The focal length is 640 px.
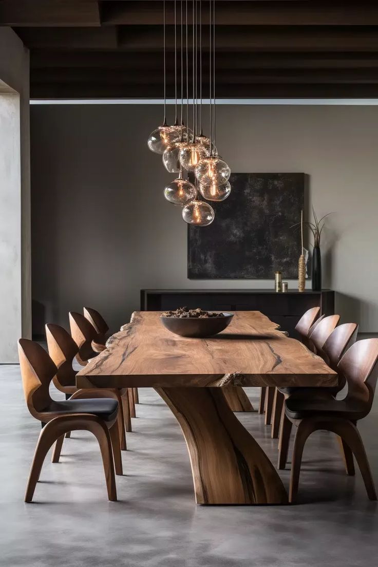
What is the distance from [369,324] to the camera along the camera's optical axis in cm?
892

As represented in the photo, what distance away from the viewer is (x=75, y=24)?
19.4 feet

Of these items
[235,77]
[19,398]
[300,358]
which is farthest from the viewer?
[235,77]

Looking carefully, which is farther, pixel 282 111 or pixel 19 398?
pixel 282 111

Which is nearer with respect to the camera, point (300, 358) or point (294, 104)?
point (300, 358)

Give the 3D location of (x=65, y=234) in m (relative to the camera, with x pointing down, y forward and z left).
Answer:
(-0.68, 8.90, 1.71)

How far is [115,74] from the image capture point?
26.6 ft

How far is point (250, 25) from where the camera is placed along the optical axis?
6.68 metres

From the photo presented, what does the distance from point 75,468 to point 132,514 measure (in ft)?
2.58

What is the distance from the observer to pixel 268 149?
8812mm

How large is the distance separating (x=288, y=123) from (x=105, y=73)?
255 cm

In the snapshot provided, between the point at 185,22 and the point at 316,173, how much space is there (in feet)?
11.0

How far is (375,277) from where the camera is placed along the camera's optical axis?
888 centimetres

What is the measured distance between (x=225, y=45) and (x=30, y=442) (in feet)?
14.8

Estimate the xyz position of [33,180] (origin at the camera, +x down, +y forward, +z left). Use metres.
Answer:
(-1.42, 8.90, 2.15)

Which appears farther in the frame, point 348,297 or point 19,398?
point 348,297

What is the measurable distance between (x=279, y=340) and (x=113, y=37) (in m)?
4.31

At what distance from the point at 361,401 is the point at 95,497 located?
4.59 ft

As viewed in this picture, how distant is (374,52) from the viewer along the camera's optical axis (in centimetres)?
728

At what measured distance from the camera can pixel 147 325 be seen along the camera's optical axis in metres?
4.57

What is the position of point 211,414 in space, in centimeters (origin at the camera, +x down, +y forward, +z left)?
(66, 327, -11)

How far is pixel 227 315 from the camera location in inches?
156

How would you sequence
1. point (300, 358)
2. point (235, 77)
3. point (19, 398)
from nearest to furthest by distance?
point (300, 358) < point (19, 398) < point (235, 77)
